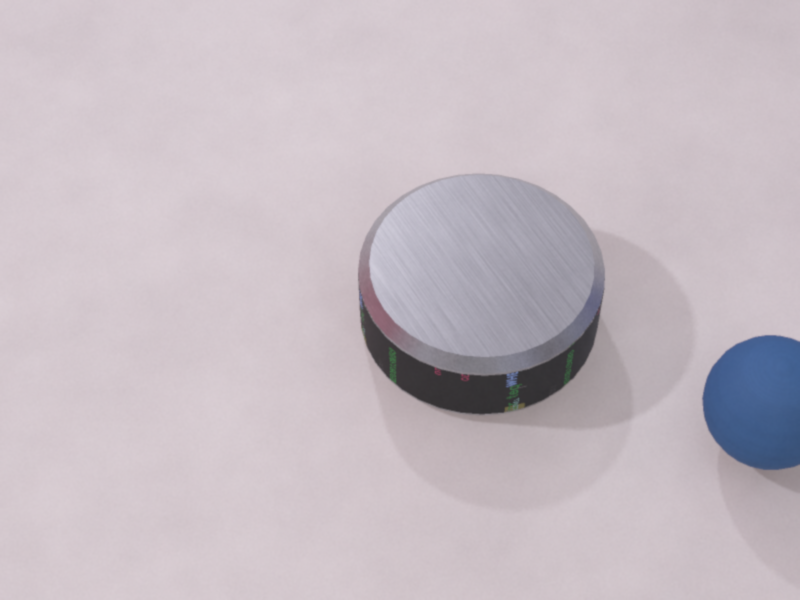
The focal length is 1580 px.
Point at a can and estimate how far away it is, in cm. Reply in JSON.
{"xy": [480, 293], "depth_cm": 53.5}
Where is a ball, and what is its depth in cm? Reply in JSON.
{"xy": [756, 402], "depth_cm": 50.4}
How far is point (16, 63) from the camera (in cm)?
64.4
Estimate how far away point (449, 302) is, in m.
0.533
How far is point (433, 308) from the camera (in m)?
0.531
